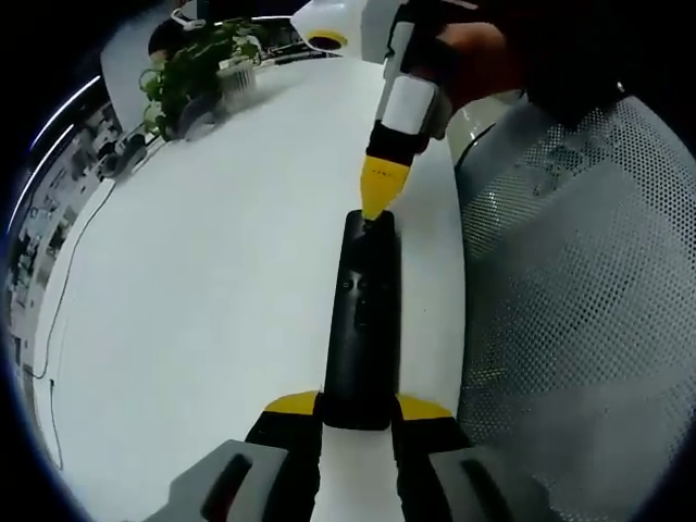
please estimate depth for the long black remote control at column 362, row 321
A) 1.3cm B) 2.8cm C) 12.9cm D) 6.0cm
C) 12.9cm
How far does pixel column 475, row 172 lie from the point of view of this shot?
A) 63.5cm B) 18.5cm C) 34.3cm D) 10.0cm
B) 18.5cm
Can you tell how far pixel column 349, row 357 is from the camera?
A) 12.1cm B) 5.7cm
A) 12.1cm
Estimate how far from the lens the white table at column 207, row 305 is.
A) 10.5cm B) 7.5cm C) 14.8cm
C) 14.8cm
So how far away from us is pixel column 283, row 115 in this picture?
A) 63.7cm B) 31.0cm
B) 31.0cm
